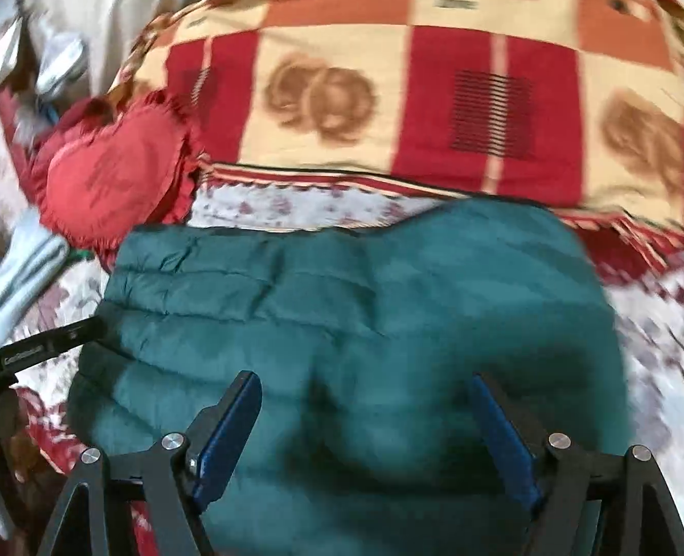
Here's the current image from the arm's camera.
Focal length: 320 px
[request] Tell me how far it is between the surface at (249, 533) and the surface at (480, 60). Give it in centimeters.
[reply] ~56.2 centimeters
[request] i need the depth for the surface at (480, 60)
Give it in centimeters.
[reply] ~34.7 centimeters
[request] How far away from the viewer does the surface at (483, 81) sit in centimeters?
[reply] ~35.9 centimeters
[request] Compared with the surface at (249, 533), is the surface at (507, 510) farther from the camera? Yes or no?
[reply] no
[request] Need depth of the surface at (401, 326) from the camera. Give it in centimeters.
[reply] ~18.7 centimeters
[request] How much distance separates the camera from the surface at (458, 548) in centimeters?
[reply] ~9.0 centimeters
